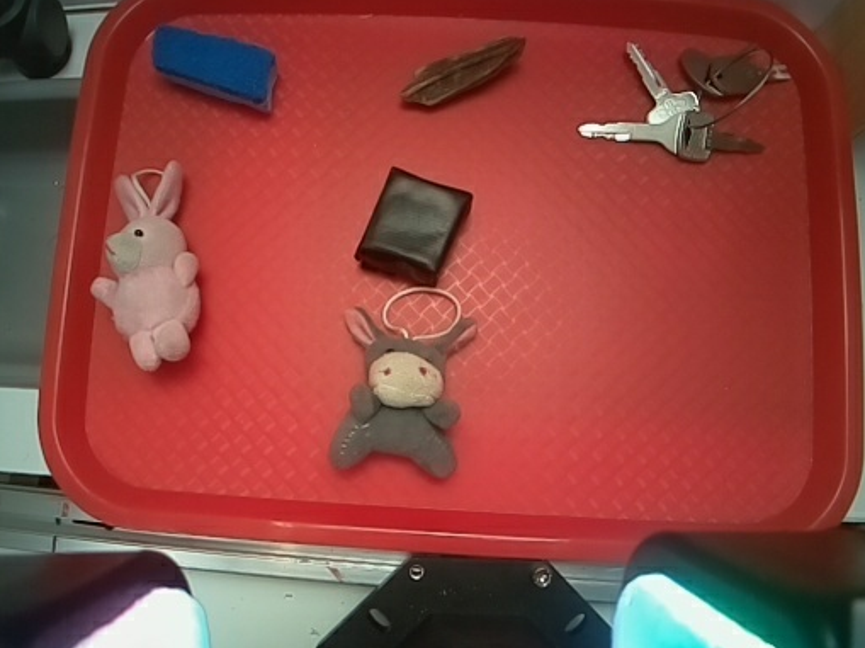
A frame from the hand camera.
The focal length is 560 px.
the blue rectangular sponge @ 216,67 est. width (centimeters):
3
the black box @ 413,223 - width (centimeters):
4
the blue rectangular sponge @ 216,67 → the textured red plastic tray @ 694,426 length (centimeters):
32
